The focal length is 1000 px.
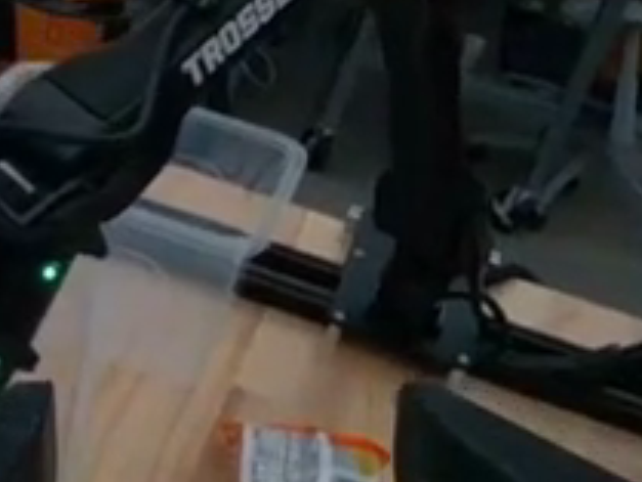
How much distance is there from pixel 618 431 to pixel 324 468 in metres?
0.312

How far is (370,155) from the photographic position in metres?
3.036

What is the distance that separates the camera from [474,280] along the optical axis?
2.844ft

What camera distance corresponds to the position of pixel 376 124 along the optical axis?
322.2 centimetres

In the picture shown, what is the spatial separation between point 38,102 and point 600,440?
0.568m

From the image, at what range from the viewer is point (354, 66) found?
319.3 cm

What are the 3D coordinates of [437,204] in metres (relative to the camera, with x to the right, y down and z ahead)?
(0.086, -0.028, 0.798)

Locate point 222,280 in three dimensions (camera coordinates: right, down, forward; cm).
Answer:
(-7.1, 2.8, 69.5)

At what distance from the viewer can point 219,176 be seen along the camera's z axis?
838mm

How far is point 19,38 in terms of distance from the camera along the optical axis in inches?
102.52

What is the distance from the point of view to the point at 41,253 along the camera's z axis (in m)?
0.462

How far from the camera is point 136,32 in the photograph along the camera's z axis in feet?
1.672

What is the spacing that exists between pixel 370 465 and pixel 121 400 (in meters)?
0.185

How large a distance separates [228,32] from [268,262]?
0.422 metres

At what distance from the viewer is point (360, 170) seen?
2937 millimetres

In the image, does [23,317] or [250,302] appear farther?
[250,302]

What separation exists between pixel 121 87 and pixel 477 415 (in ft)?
1.362

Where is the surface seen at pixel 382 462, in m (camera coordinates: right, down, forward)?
(0.040, 0.154, 0.705)

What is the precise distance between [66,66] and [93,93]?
2.4 centimetres
